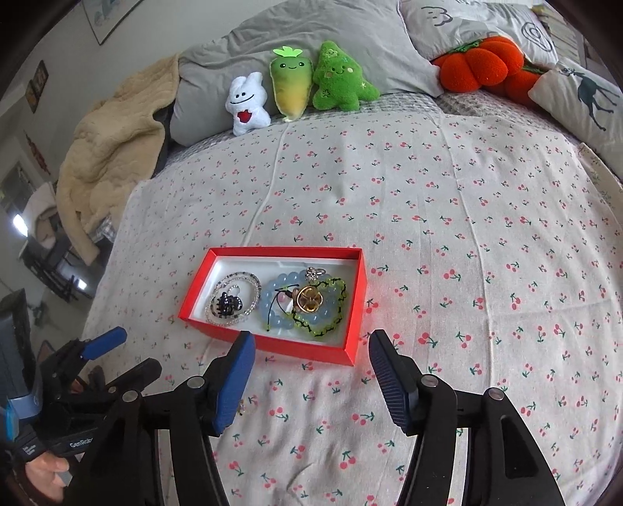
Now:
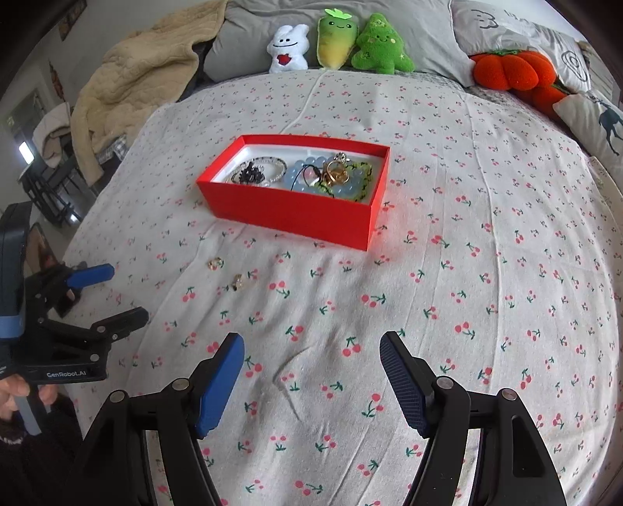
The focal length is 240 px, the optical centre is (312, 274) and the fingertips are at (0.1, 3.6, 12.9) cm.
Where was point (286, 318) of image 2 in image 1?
[289, 440]
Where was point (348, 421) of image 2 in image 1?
out of view
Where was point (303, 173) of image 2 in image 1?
[276, 298]
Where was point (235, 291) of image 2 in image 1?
[241, 416]
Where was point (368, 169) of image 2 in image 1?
[341, 286]
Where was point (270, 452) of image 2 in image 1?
out of view
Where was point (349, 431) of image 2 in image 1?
out of view
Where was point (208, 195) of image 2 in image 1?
[194, 326]
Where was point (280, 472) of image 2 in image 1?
out of view
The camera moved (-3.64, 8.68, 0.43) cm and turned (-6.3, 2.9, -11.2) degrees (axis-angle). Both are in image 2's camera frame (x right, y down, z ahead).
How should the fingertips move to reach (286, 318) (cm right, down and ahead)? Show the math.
Same point in image 1: (289, 440)
Lens distortion: too large to triangulate
Depth by eye: about 18.7 cm
Right of the camera = (x - centre x) * depth / focal length = (286 - 312) * 18.7 / 240 = -2.0 cm
Down from the camera = (y - centre y) * depth / focal length = (318 - 274) * 18.7 / 240 = 3.4 cm
From the fingertips = (right, down, depth) - fingertips = (-2.0, 3.4, 18.7) - (0.1, 3.6, 12.9) = (-2.1, -0.2, 5.8) cm
Would the fingertips close on that exact spot? no
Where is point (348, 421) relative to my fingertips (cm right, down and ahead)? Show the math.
Same point in image 1: out of view, so can't triangulate
Depth by eye: about 13.3 cm
Right of the camera: about 2.3 cm
Down from the camera: about 9.6 cm
From the fingertips = (right, down, depth) - fingertips = (2.3, 9.6, 13.3) - (0.1, 3.6, 12.9) = (2.2, 6.0, 0.4) cm
Would the fingertips close on that exact spot? no
